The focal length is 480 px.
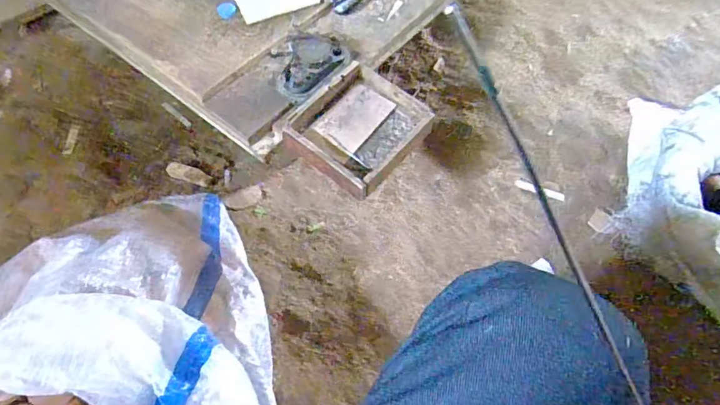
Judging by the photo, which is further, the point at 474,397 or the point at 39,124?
the point at 39,124

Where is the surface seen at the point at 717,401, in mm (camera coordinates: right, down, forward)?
(459, 255, 614)

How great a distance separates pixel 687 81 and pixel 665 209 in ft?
1.36

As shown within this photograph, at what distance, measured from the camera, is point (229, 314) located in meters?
0.58

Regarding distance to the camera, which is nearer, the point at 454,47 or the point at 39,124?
the point at 39,124

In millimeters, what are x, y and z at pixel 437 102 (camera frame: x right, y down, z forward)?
(141, -182, 870)

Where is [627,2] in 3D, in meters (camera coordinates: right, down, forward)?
(0.564, -0.423, 1.011)

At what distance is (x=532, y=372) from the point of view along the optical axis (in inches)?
14.35

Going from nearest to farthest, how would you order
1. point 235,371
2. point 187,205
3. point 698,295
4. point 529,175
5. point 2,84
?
point 235,371 < point 698,295 < point 187,205 < point 529,175 < point 2,84

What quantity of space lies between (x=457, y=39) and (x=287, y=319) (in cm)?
64.6

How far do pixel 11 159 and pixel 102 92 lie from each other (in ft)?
0.60

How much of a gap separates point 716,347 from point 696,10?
762mm

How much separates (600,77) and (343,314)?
0.64 m

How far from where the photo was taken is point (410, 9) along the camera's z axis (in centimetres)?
73.4

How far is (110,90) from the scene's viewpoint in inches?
34.30

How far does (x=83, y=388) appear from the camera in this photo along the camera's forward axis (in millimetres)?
408

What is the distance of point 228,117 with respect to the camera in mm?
632

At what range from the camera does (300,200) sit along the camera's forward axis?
77.3 cm

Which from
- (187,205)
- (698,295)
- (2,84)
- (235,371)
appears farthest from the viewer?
(2,84)

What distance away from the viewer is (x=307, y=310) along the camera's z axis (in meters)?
0.66

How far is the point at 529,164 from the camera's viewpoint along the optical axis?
80.9cm

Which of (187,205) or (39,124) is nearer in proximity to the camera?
(187,205)

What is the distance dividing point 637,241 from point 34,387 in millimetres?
732
